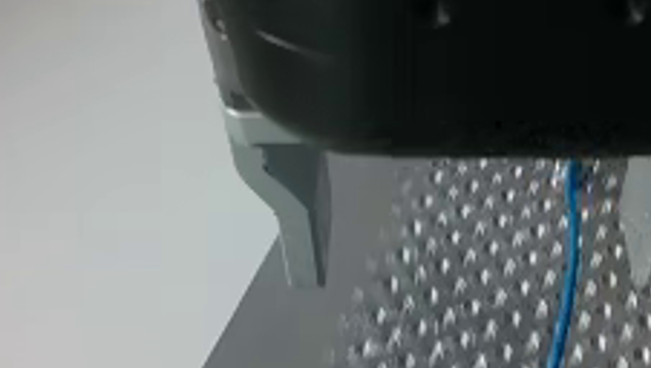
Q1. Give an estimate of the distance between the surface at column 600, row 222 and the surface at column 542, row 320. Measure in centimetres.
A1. Roughly 7.8 cm

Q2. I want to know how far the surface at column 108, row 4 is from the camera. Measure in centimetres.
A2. Roughly 173.6 cm

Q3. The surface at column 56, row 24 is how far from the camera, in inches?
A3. Roughly 66.4 in

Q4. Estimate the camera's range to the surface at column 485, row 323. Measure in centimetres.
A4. Roughly 39.1 cm

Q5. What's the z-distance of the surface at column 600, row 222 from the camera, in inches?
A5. Roughly 17.4 in

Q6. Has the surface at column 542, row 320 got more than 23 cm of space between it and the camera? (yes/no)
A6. Yes

